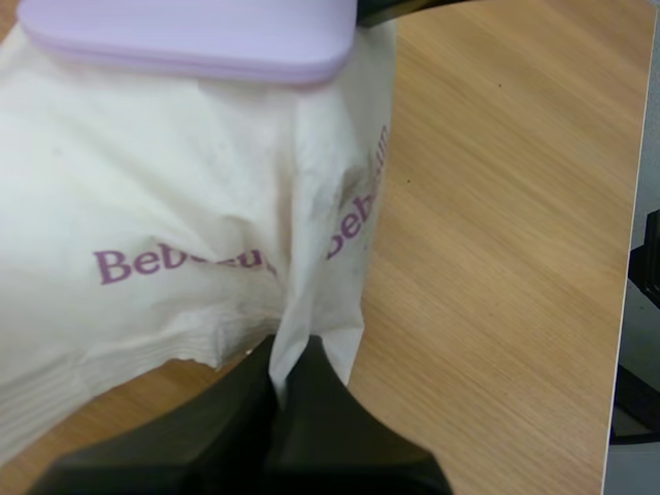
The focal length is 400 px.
What's the camera's distance to pixel (245, 385)?
1) 8.4 centimetres
2) 13.1 centimetres
3) 5.3 centimetres

1)

Which is the closer of the two, pixel (213, 98) or pixel (609, 33)?
1) pixel (609, 33)
2) pixel (213, 98)

2)

what is distance of pixel (339, 162) to the camera
1) 9.2 centimetres
2) 15.7 centimetres

1)

camera to pixel (417, 254) distance pls
1) 19.2 centimetres
2) 8.8 centimetres
3) 4.0 centimetres
4) 42.2 centimetres

1)

From this vantage point, how far off is pixel (497, 396)?
1) 4.6 centimetres
2) 8.8 centimetres
3) 17.1 centimetres

3)

I need the actual distance from pixel (213, 98) to pixel (417, 254), not the on-screen one.
1) 26.3 centimetres
2) 13.1 centimetres

2)

